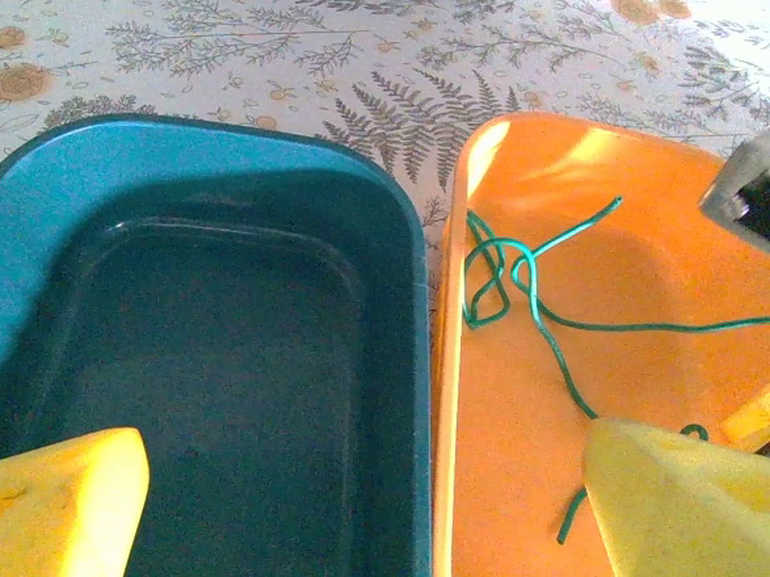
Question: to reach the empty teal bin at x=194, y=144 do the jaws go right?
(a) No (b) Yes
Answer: (a) No

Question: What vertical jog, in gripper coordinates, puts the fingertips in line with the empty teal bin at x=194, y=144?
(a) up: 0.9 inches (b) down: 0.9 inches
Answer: (a) up: 0.9 inches

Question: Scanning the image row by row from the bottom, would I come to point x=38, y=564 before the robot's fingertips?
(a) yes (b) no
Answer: (a) yes

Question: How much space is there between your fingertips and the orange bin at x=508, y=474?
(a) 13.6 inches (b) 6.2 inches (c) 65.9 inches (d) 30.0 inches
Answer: (b) 6.2 inches

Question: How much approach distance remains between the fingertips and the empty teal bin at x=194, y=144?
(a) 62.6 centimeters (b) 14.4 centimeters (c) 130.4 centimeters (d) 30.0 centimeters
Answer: (b) 14.4 centimeters

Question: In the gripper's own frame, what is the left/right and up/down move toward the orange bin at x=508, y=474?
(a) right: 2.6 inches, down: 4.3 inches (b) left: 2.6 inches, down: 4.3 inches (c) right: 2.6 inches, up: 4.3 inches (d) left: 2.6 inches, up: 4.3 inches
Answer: (a) right: 2.6 inches, down: 4.3 inches

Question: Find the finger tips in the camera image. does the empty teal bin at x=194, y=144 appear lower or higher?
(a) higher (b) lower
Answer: (a) higher

